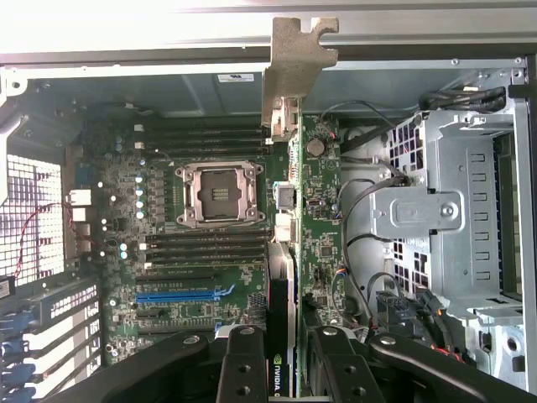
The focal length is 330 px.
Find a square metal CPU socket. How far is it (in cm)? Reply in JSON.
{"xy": [219, 189], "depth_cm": 38.4}
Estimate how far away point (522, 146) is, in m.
0.251
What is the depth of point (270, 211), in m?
0.388
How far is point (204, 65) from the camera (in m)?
0.239
